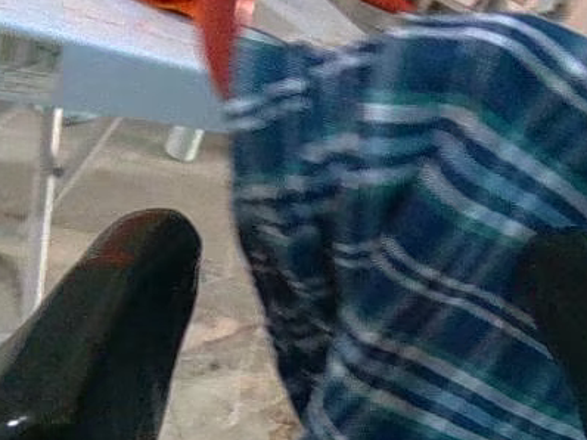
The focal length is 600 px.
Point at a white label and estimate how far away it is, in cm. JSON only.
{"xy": [22, 67], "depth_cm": 31.6}
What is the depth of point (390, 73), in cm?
9.2
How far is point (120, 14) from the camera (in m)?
0.379
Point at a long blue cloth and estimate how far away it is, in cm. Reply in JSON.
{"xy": [403, 158], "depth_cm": 9.5}
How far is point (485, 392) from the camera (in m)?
0.111
